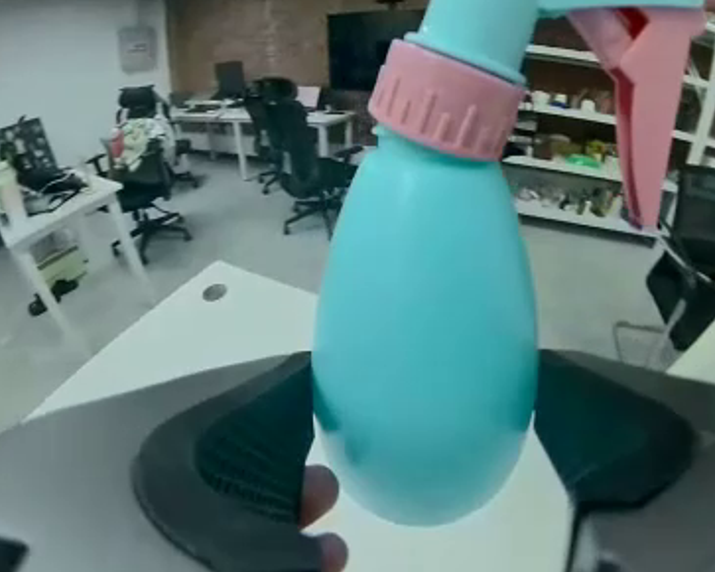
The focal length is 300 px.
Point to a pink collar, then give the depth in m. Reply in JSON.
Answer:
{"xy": [448, 99], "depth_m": 0.046}

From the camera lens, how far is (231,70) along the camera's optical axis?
2918 millimetres

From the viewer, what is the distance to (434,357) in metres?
0.065

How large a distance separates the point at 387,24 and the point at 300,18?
139.8cm

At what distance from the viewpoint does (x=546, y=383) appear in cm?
7.6

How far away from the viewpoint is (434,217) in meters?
0.057

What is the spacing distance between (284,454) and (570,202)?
285.9cm

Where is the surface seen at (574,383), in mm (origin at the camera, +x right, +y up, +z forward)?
(52, -28, 64)

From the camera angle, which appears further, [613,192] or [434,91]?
[613,192]

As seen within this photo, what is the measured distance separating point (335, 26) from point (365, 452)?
3141 mm

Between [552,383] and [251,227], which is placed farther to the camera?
[251,227]

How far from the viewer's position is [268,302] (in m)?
0.658

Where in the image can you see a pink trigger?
[654,79]

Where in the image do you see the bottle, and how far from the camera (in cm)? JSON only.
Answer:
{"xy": [428, 314], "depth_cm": 6.2}

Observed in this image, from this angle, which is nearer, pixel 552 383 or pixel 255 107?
pixel 552 383

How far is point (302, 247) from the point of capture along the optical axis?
227.6 cm

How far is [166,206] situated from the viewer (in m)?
2.971

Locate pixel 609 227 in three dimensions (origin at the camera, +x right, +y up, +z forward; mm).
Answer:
(2140, 392, 1951)

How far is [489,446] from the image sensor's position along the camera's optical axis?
0.238ft

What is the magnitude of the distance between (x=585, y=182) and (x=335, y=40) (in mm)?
2748
